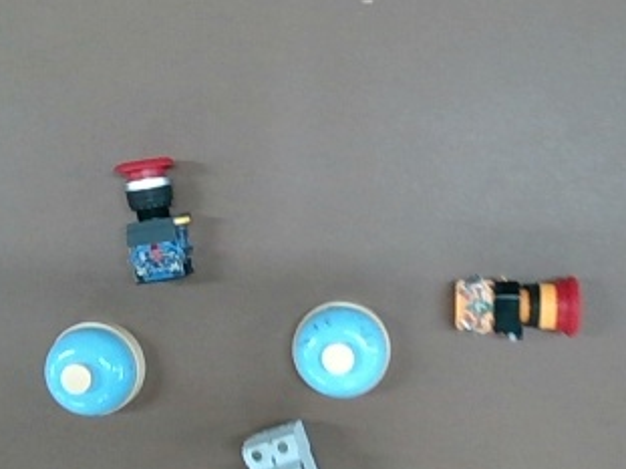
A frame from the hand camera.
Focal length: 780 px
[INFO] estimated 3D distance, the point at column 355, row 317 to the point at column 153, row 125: 18.4 cm
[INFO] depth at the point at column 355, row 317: 49.1 cm
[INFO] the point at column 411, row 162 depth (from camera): 51.2 cm
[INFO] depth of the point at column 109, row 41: 53.0 cm
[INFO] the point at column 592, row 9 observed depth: 49.7 cm
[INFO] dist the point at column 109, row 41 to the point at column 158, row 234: 13.5 cm
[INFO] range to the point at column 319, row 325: 49.1 cm
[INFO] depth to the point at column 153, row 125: 52.8 cm
